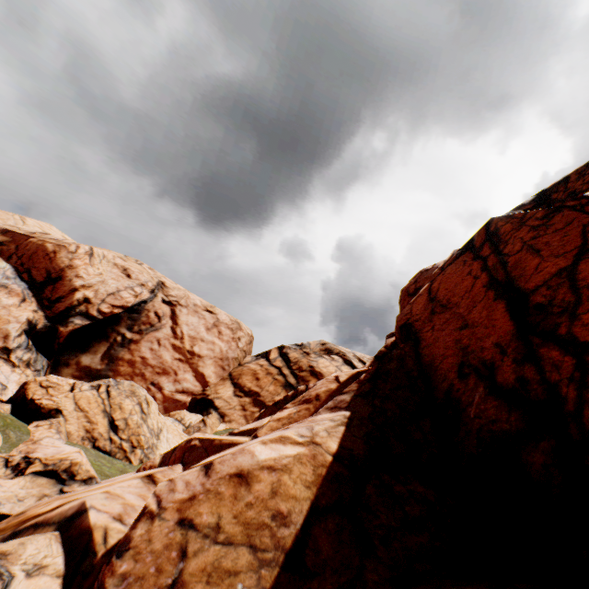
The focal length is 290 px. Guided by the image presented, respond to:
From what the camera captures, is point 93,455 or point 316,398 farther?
point 93,455

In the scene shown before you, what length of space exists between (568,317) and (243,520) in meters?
9.25

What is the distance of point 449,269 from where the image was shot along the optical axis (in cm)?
1331

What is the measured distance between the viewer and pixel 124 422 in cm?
1928

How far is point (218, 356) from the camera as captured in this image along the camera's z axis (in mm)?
37438

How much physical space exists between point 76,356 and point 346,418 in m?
30.4

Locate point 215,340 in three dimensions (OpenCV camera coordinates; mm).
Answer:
(-10237, 5926, 38312)

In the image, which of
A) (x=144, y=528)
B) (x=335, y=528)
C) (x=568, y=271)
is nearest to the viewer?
(x=144, y=528)

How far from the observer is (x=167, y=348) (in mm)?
33875

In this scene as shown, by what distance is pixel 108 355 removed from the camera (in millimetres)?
30406

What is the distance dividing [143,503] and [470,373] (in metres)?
11.4

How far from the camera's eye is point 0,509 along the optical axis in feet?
31.7

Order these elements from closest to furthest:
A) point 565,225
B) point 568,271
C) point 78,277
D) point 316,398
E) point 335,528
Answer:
point 335,528 < point 568,271 < point 565,225 < point 316,398 < point 78,277

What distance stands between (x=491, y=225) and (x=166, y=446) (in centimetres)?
2415

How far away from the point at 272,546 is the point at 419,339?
30.5ft

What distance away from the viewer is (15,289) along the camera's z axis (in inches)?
1006

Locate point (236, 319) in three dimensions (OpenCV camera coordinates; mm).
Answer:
(-8446, 3658, 42562)

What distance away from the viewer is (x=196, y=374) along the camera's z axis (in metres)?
34.6

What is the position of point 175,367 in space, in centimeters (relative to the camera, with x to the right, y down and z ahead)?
(-1358, 834, 3356)

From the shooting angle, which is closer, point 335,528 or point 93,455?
point 335,528

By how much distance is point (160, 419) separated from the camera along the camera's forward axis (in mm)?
23516

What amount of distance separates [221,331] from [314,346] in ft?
49.3

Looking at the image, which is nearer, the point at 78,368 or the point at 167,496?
the point at 167,496
